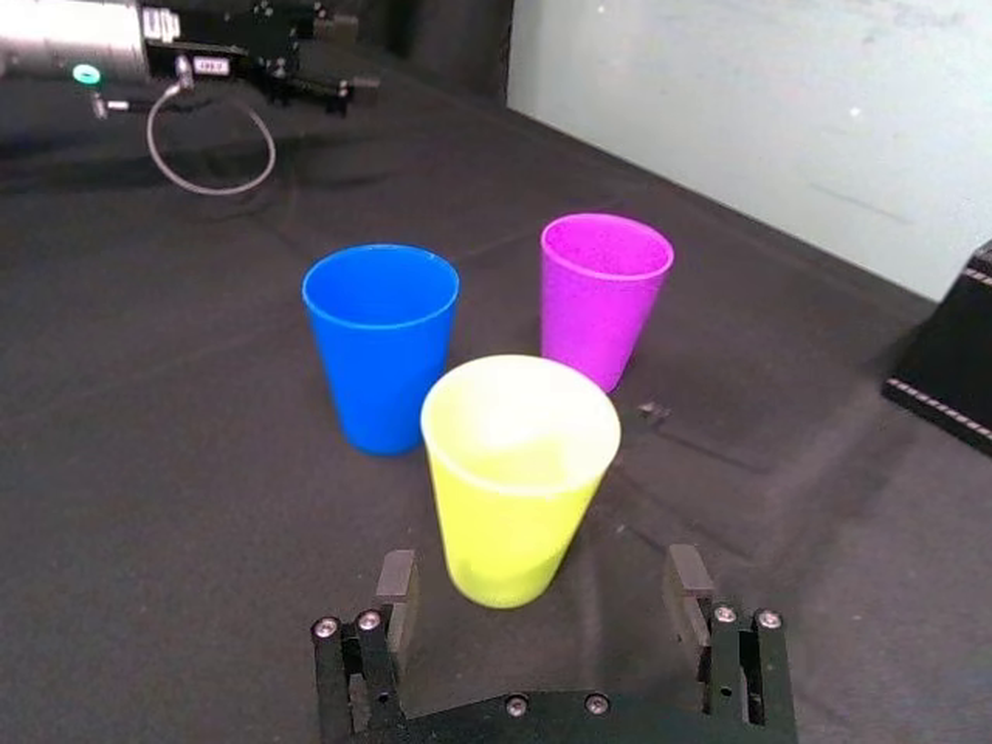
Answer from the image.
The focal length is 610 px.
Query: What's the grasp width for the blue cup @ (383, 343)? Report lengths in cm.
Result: 5
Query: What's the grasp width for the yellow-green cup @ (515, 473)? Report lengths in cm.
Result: 6
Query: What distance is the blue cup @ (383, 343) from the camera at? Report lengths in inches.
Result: 9
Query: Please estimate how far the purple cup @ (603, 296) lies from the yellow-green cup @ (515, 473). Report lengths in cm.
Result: 9
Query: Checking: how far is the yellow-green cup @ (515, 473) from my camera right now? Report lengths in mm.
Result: 239
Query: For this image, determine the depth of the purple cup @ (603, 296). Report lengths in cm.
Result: 28
